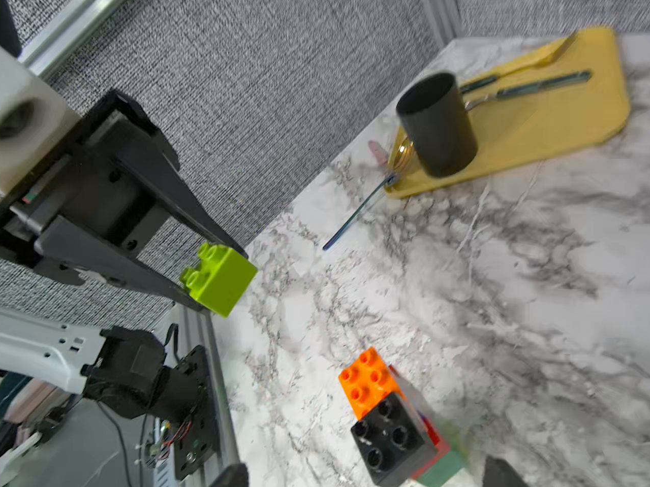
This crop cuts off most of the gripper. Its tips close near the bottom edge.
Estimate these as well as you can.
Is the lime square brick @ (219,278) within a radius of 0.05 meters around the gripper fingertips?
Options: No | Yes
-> No
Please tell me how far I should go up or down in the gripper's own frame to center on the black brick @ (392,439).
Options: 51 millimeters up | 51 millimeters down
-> 51 millimeters down
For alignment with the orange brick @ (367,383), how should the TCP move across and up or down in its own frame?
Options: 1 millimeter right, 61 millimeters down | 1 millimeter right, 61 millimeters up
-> 1 millimeter right, 61 millimeters down
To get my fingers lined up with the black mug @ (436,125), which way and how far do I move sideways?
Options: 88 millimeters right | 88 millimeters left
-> 88 millimeters right
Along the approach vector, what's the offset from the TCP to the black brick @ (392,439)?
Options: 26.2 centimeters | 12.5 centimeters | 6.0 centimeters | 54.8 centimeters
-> 6.0 centimeters
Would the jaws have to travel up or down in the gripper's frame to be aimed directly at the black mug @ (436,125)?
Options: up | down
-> up
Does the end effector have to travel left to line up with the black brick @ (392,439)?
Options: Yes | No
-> No
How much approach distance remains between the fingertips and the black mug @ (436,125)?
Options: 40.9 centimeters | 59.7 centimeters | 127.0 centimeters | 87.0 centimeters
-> 40.9 centimeters
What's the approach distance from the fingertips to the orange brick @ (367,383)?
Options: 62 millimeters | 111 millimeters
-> 111 millimeters
